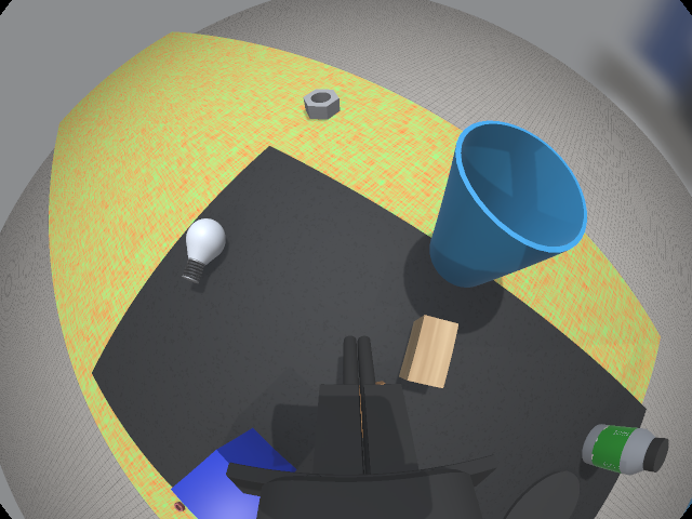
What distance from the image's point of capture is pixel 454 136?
0.270m

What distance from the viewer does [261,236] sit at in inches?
8.94

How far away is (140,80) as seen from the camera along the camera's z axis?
41.3 cm

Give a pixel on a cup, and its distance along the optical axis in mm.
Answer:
(514, 196), 168 mm

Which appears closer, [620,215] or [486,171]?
[486,171]

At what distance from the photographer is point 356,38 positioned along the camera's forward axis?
1.835 meters

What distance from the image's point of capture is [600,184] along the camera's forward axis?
1194 mm

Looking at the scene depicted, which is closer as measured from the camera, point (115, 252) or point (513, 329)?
point (513, 329)

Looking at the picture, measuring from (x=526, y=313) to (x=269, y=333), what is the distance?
0.220m

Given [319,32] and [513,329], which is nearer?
[513,329]

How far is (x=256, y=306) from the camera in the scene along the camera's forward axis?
0.670 ft

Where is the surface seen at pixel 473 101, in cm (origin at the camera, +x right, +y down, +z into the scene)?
(87.5, -109.2, 144.1)

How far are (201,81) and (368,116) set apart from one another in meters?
0.335

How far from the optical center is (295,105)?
11.75 inches

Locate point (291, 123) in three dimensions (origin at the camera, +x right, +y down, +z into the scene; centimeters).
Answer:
(-6.6, -16.4, 28.4)

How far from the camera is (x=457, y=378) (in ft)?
0.583

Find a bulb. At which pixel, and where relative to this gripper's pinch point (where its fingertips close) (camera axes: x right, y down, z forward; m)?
(202, 247), offset (-0.123, -0.059, 0.045)

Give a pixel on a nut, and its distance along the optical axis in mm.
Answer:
[321, 108], 268 mm

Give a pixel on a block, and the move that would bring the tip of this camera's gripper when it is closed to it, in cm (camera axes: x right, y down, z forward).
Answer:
(429, 351), offset (4.8, 1.1, 0.8)

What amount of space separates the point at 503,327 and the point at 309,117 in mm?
303

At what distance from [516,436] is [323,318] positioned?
197mm
